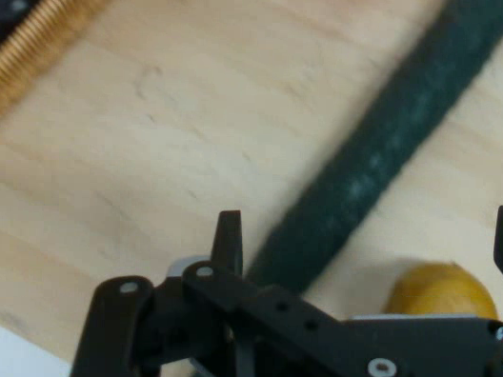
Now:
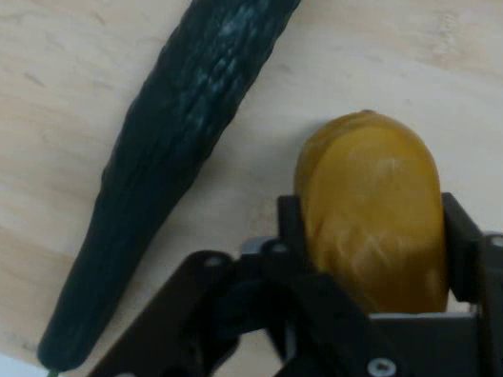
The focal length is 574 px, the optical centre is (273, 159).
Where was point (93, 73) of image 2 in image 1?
[241, 204]
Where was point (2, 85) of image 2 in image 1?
[173, 203]
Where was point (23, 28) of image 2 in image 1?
[194, 163]
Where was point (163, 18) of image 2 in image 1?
[297, 171]
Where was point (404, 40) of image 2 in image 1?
[474, 214]
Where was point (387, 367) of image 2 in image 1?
on the gripper
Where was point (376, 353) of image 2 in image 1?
on the gripper
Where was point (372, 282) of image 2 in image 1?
out of view
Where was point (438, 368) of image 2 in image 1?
on the gripper
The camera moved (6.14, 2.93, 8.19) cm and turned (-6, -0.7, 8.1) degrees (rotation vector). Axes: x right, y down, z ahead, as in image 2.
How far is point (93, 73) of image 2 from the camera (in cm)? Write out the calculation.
In image 1: (241, 204)
Lens distortion: small
Without the rotation = (241, 204) rotated by (6, 0.7, -8.1) degrees = (250, 148)
Disparity in x = 250 - 93 = 157 px
Pixels from centre = 250 - 273 = -23 px
Depth = (focal length * move right - pixels from centre * move ahead) / disparity = (574 * 6.14 - (-23) * 8.19) / 157 = (3524.36 - (-188.37)) / 157 = 3712.73 / 157 = 23.6 cm
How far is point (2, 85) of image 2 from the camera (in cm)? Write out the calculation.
In image 1: (173, 203)
Lens distortion: small
Without the rotation = (173, 203) rotated by (6, 0.7, -8.1) degrees = (183, 156)
Disparity in x = 183 - 2 = 181 px
Pixels from centre = 183 - 273 = -90 px
Depth = (focal length * move right - pixels from centre * move ahead) / disparity = (574 * 6.14 - (-90) * 8.19) / 181 = (3524.36 - (-737.1)) / 181 = 4261.46 / 181 = 23.5 cm
